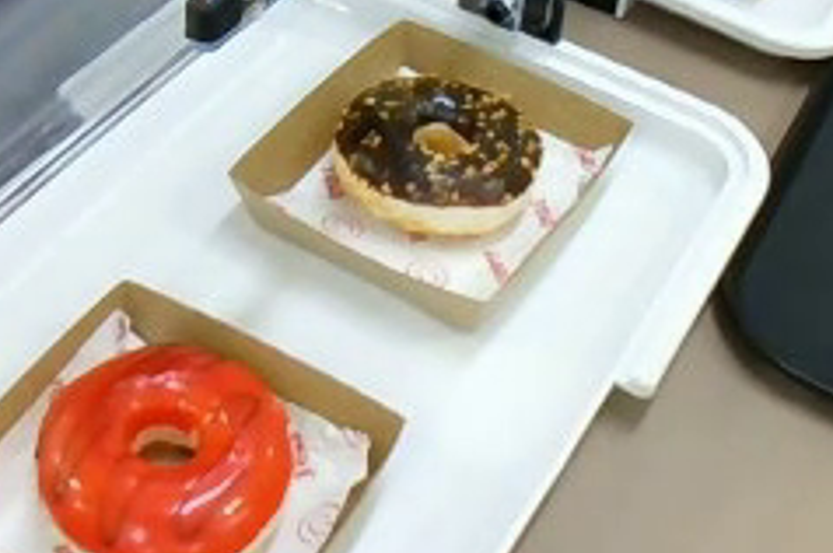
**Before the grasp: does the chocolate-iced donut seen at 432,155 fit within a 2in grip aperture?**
no

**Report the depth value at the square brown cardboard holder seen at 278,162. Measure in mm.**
~560mm

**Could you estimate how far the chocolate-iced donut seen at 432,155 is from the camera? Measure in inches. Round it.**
~22in

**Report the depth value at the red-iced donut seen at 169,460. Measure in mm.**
~438mm

